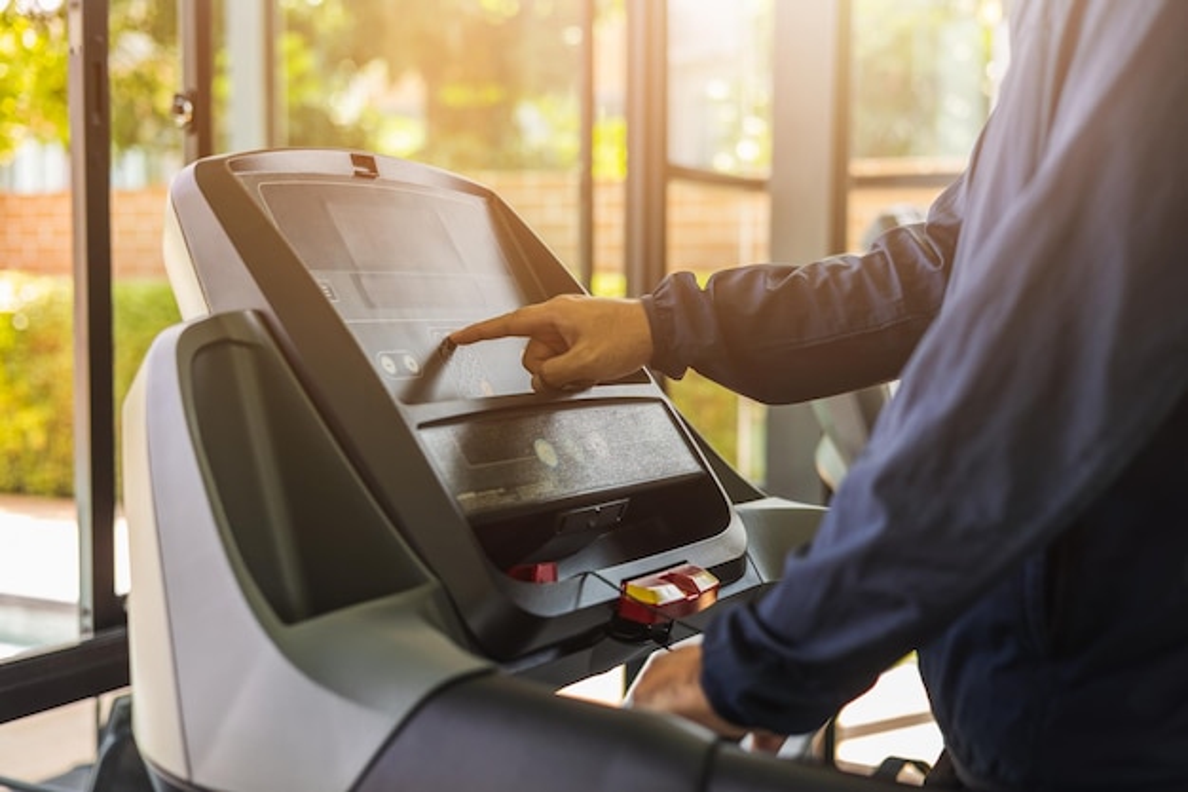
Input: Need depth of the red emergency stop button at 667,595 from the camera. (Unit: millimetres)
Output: 1820 millimetres
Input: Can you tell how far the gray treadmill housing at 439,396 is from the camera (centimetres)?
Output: 186.7 centimetres
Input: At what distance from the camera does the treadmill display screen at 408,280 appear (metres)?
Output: 1.957 metres
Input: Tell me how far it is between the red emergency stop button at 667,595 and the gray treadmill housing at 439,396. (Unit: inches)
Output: 9.9 inches
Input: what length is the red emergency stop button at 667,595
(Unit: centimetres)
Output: 8.3 centimetres
